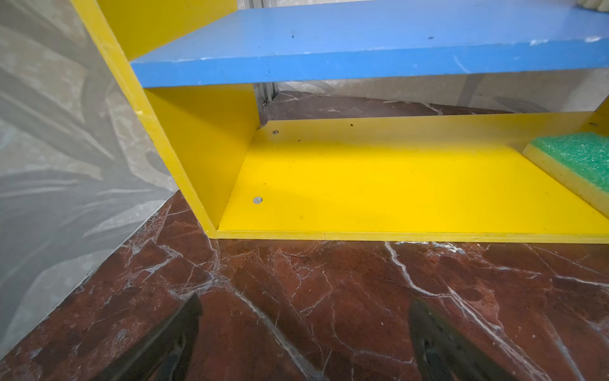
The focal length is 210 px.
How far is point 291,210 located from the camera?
20.8cm

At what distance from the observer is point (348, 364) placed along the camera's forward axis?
0.14 metres

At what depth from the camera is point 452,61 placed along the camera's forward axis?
0.10 metres

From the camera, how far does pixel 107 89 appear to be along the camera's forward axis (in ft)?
0.75

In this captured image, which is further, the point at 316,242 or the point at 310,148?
the point at 310,148

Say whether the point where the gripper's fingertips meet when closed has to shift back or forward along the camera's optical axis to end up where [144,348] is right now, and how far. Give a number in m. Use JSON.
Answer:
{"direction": "back", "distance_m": 0.029}

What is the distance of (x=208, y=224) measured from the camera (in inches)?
7.49

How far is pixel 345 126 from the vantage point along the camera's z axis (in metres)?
0.32

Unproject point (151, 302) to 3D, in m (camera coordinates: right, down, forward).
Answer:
(-0.120, 0.083, 0.169)

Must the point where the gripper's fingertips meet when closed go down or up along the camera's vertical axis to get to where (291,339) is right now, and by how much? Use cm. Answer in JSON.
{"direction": "down", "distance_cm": 4.5}

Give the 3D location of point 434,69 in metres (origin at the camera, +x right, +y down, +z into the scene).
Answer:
(0.062, -0.053, 0.100)

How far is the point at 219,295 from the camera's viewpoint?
0.17 meters

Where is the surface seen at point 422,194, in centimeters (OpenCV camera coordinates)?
(12.0, 0.5, 21.2)

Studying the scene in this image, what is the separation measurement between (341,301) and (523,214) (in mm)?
180

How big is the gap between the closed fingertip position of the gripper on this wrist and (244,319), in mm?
84

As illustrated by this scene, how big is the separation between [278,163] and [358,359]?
0.19 metres

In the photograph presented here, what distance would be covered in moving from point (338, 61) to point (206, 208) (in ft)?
0.47

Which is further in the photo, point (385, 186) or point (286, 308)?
point (385, 186)

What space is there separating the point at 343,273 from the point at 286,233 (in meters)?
0.06

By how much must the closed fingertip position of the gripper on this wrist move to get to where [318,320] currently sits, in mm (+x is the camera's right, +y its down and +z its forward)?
(12, 36, 58)

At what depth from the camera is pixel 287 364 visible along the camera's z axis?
136mm

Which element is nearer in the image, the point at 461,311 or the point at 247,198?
the point at 461,311

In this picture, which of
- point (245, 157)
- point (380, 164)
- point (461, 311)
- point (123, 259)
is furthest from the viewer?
point (245, 157)

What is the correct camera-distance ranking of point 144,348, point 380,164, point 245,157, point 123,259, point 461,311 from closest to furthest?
1. point 144,348
2. point 461,311
3. point 123,259
4. point 380,164
5. point 245,157

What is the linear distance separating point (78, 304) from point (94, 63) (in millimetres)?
212

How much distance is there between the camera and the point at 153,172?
0.948 ft

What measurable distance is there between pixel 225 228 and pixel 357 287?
12.4cm
